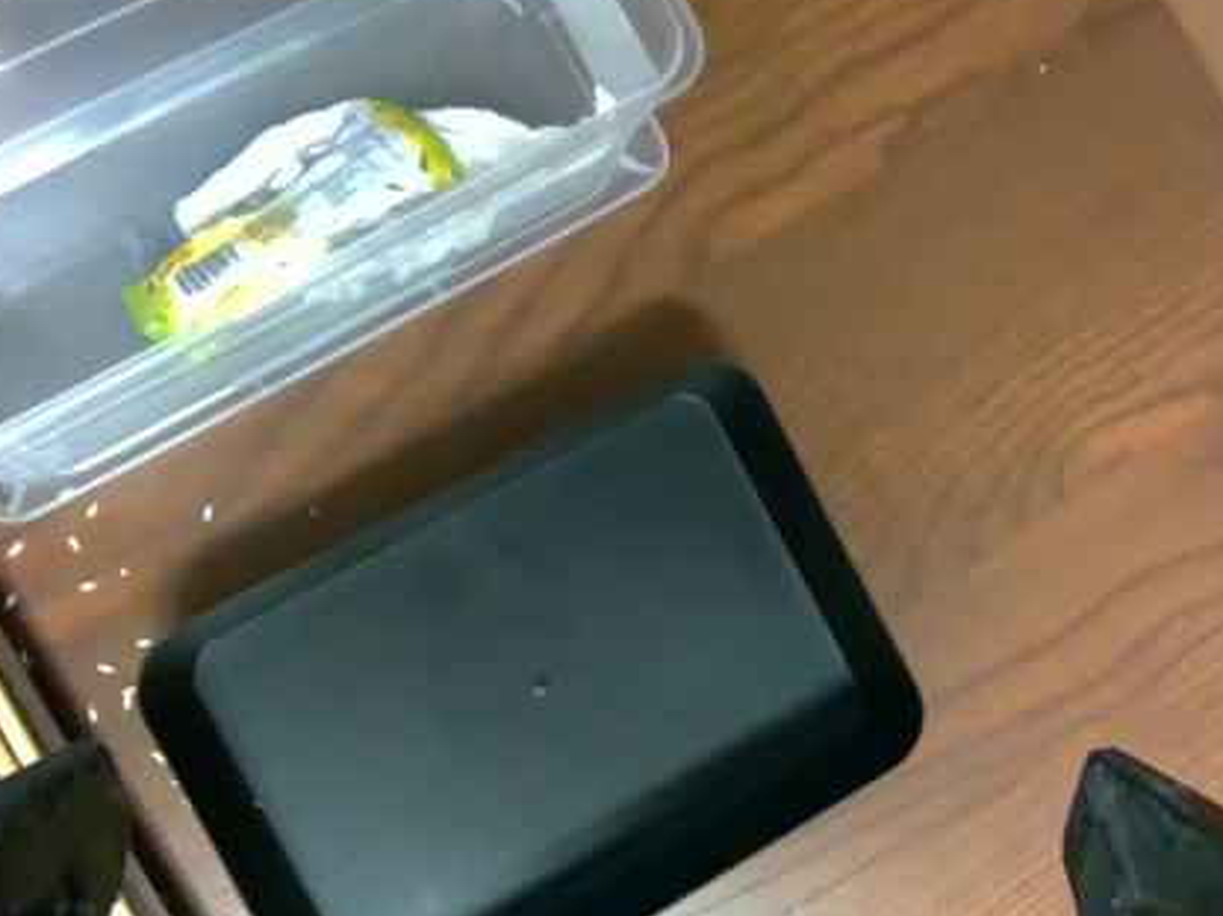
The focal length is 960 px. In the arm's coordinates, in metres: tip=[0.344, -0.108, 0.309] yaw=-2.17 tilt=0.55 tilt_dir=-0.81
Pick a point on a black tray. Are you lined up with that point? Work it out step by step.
Black tray: pixel (528, 705)
Spot straight below the gripper: (489, 644)
Error right in the picture ≈ 0.017 m
Error up in the picture ≈ -0.026 m
Picture right, in the arm's axes = (cos(yaw), sin(yaw)) = (cos(-2.17), sin(-2.17)) = (-0.564, -0.826)
Picture up, in the arm's axes = (-sin(yaw), cos(yaw)) = (0.826, -0.564)
Move = error right × picture right + error up × picture up = 0.017 × (-0.564, -0.826) + (-0.026) × (0.826, -0.564) = (-0.031, 0.001) m
New position = tip + move = (0.344, -0.108) + (-0.031, 0.001) = (0.313, -0.107) m
Distance to move = √((-0.031)² + 0.001²) = 0.031 m
Lined up (within 0.02 m)? 0.031 ≥ 0.02, so no
